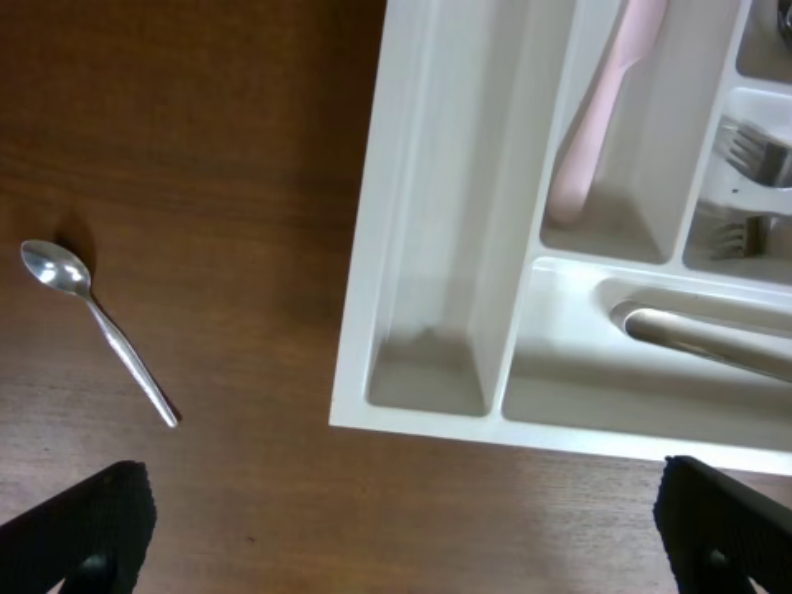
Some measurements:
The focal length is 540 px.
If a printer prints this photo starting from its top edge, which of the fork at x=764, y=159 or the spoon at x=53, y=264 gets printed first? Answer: The fork
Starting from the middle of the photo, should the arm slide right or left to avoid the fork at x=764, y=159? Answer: Left
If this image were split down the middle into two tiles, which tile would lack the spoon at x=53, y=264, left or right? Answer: Right
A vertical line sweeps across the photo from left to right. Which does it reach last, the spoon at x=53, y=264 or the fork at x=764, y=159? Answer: The fork
